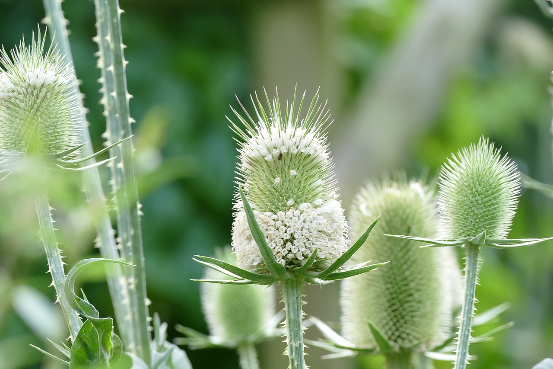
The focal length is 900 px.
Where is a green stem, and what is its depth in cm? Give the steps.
Position in the image: (55, 261)
Endpoints: (38, 192), (73, 338)
Size in pixels = √((73 - 38)² + (338 - 192)²) = 150 px
Actual size ≈ 5.3 cm
Distance = focal length × actual size / size in pixels = 900 × 5.3 / 150 = 31.8 cm
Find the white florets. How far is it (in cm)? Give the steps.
Position in the image: (293, 235)
Endpoints: (232, 244), (346, 226)
Size in pixels = √((346 - 232)² + (244 - 226)²) = 115 px
Actual size ≈ 4.2 cm
Distance = focal length × actual size / size in pixels = 900 × 4.2 / 115 = 32.9 cm
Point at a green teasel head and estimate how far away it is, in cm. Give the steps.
Position in the image: (287, 185)
Endpoints: (278, 96), (294, 267)
Size in pixels = √((294 - 278)² + (267 - 96)²) = 172 px
Actual size ≈ 6.4 cm
Distance = focal length × actual size / size in pixels = 900 × 6.4 / 172 = 33.5 cm
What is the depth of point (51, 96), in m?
0.329
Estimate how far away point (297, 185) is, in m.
0.339
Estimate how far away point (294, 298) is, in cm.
32.9
